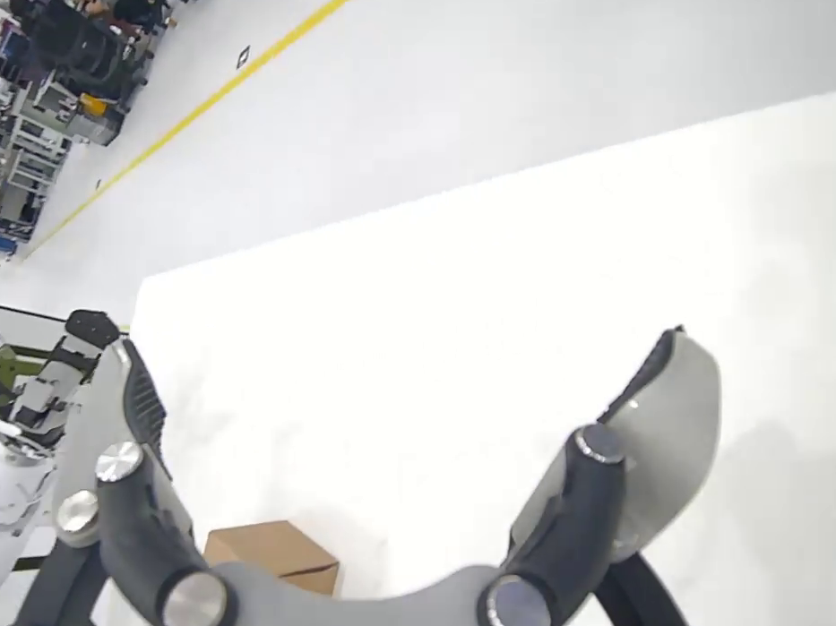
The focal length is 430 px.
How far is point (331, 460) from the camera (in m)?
0.393
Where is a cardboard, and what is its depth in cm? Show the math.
Location: (282, 549)
Edge pixels: (209, 532), (338, 566)
Size in pixels = √((338 - 209)² + (566 - 532)²) = 133 px
Actual size ≈ 11.3 cm
Distance = focal length · actual size / size in pixels = 430 · 11.3 / 133 = 36.5 cm
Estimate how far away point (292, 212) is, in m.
1.684
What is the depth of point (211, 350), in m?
0.587
